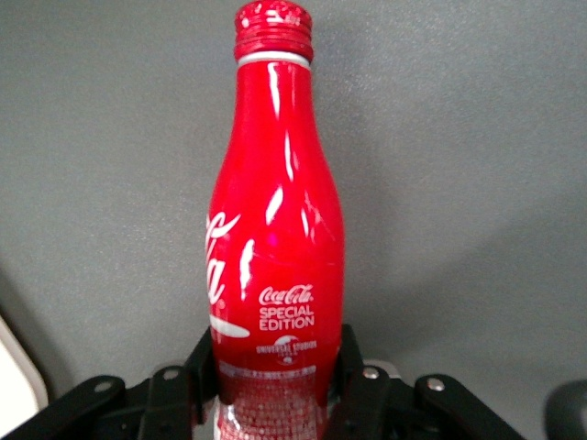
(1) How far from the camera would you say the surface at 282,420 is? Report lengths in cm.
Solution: 11.4 centimeters from the camera.
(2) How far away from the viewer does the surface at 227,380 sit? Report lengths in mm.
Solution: 117 millimeters, roughly.
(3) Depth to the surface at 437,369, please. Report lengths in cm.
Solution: Somewhere near 15.8 centimeters.
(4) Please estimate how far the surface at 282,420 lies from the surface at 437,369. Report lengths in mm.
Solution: 81 millimeters or so.
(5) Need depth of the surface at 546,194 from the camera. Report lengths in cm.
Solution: About 14.7 centimeters from the camera.
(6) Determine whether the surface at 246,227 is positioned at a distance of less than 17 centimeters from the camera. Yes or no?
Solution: Yes
